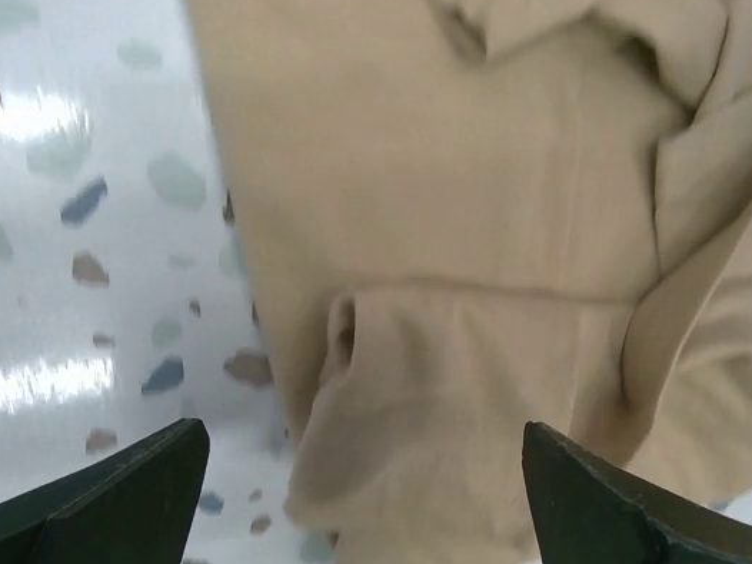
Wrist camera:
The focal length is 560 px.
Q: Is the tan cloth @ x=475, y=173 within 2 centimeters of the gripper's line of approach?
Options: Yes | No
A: No
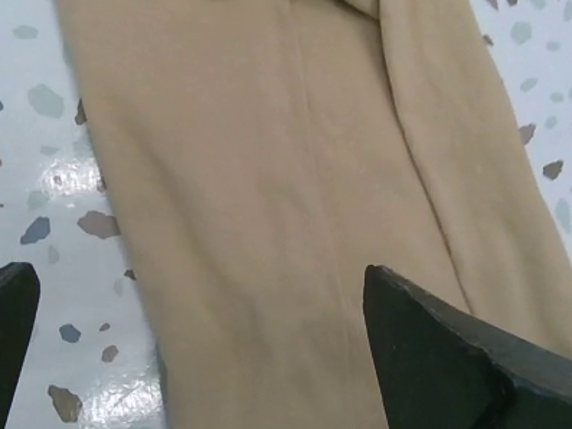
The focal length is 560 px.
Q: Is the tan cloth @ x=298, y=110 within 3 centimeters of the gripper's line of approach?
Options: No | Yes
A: No
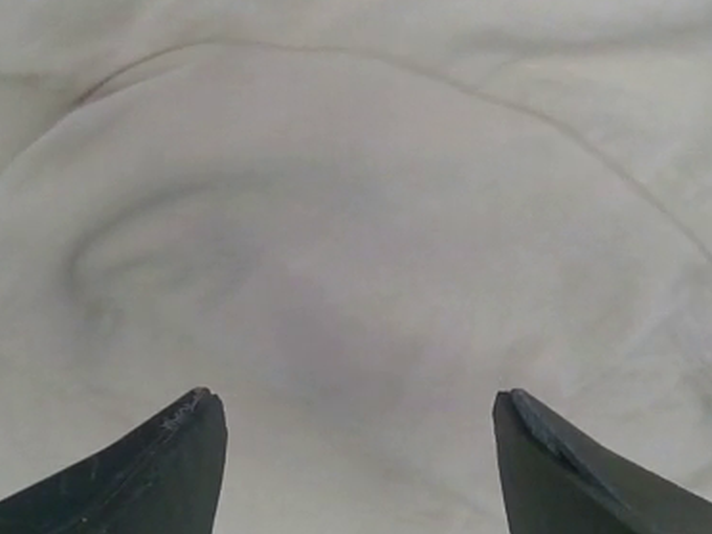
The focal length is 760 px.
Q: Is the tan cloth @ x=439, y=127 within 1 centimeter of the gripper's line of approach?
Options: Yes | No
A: No
